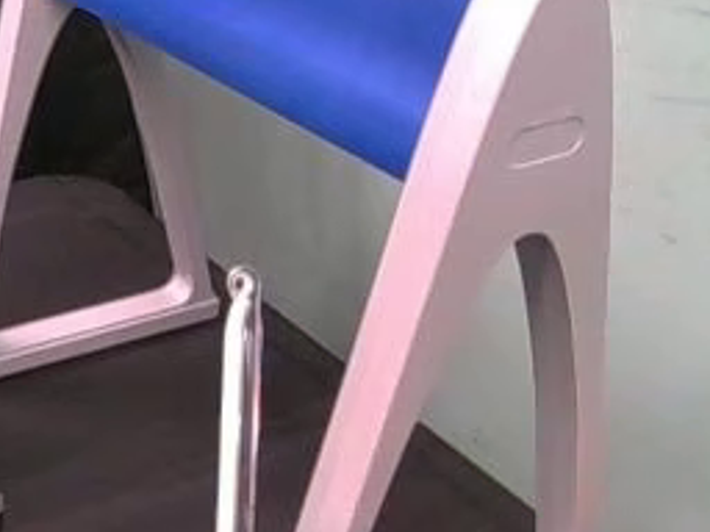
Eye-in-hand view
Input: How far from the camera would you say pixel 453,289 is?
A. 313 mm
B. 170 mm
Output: A
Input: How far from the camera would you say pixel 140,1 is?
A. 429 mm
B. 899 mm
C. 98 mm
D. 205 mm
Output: A
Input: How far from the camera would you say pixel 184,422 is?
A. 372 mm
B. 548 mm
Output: B
